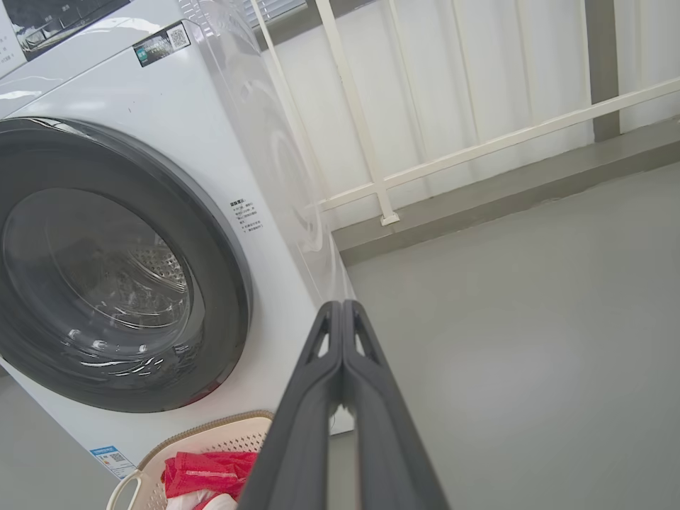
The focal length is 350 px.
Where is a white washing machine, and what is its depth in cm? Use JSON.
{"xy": [115, 238], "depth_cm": 53.9}
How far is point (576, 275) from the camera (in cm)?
85.2
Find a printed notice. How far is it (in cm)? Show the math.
Location: (244, 210)
Edge pixels: (238, 199), (254, 230)
Size in pixels = sqrt((254 - 238)**2 + (230 - 199)**2) = 35 px
Physical size ~ 4.6 cm
Distance from the camera = focal length * physical size / size in pixels = 350 * 4.6 / 35 = 46.0 cm
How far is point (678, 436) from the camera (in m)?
0.477
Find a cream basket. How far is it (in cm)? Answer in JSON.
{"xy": [231, 434], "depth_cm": 66.9}
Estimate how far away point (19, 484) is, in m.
0.974
